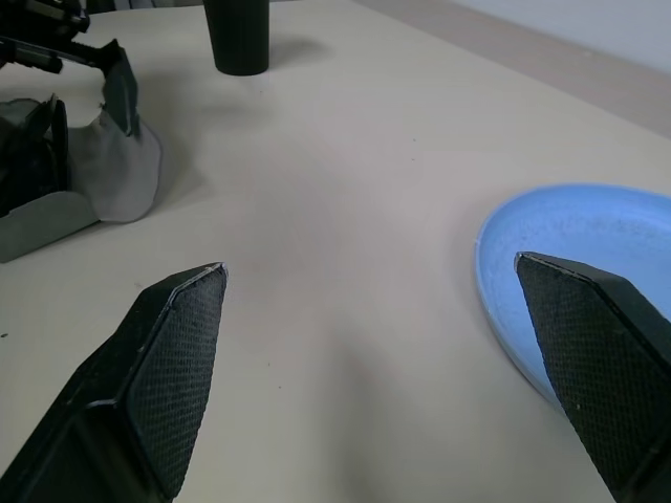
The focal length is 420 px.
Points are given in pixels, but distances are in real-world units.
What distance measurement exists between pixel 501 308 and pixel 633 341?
152 millimetres

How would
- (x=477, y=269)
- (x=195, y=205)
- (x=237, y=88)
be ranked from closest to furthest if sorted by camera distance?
(x=477, y=269) < (x=195, y=205) < (x=237, y=88)

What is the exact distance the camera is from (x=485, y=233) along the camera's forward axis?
0.797 ft

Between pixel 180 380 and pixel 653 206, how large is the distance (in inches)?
11.82

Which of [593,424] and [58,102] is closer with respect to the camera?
[593,424]

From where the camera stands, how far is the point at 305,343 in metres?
0.197

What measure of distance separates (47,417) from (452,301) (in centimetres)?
19.1

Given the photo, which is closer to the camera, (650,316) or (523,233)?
(650,316)

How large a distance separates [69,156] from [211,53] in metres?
0.260

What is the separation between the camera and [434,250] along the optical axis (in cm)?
24.5

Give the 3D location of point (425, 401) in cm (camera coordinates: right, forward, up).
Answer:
(4.1, 17.6, -6.5)

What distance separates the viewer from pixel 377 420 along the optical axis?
17.0 cm

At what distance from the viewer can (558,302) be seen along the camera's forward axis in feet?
0.276

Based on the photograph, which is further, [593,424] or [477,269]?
[477,269]

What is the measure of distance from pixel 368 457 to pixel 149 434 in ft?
0.385

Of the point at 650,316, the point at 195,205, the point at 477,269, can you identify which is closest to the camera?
the point at 650,316

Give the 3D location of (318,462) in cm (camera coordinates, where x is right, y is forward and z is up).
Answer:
(-0.5, 15.7, -8.1)

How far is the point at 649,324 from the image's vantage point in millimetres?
65

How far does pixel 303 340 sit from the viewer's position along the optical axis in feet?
0.648

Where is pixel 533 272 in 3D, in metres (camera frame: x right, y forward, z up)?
(0.047, 0.095, -0.005)

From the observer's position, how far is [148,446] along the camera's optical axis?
0.203 feet

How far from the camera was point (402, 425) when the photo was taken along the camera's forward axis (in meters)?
0.168

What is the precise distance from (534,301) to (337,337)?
0.386ft
